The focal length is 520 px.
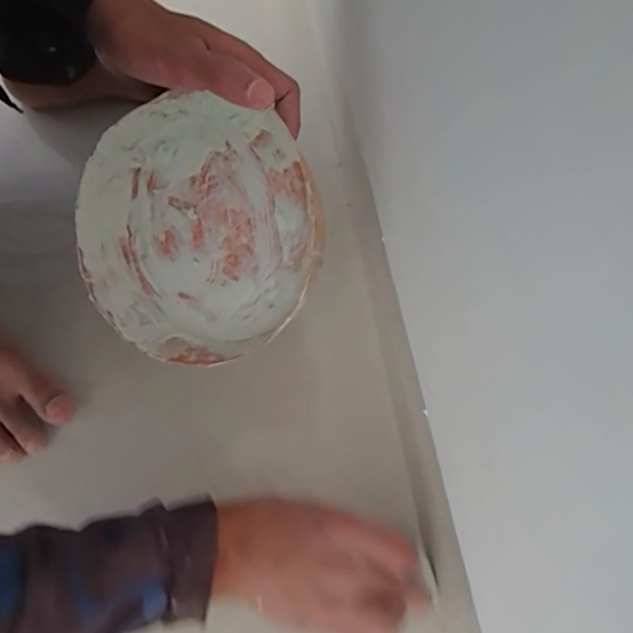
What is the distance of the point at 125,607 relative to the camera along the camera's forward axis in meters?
0.29

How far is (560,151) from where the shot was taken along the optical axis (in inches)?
18.04

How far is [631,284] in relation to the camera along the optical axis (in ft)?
1.56

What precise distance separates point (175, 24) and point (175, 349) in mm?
217

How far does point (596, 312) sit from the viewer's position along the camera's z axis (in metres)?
0.52

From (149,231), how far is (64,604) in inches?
10.00

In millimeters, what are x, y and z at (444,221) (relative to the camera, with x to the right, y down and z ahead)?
(150, -112, 613)

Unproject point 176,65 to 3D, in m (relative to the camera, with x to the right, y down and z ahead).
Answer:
(-0.081, -0.146, 0.304)

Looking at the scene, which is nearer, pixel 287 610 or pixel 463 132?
pixel 287 610

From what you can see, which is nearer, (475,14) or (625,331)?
(475,14)

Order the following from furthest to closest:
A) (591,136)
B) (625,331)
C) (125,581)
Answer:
(625,331)
(591,136)
(125,581)

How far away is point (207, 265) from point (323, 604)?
0.804 feet

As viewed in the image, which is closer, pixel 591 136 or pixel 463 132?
pixel 591 136

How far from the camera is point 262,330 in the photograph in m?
0.39

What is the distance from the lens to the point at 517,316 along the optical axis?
1.958ft

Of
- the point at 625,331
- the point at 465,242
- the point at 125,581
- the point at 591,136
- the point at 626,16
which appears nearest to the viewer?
the point at 125,581

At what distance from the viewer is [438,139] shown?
0.57m

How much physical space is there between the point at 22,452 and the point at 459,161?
503 mm

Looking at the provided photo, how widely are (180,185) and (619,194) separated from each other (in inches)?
14.04

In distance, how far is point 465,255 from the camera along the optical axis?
0.61 metres

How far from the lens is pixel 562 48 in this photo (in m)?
0.39

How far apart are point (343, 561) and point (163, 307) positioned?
23.1 centimetres

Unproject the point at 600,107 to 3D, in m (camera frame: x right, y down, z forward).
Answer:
(0.216, -0.159, 0.397)
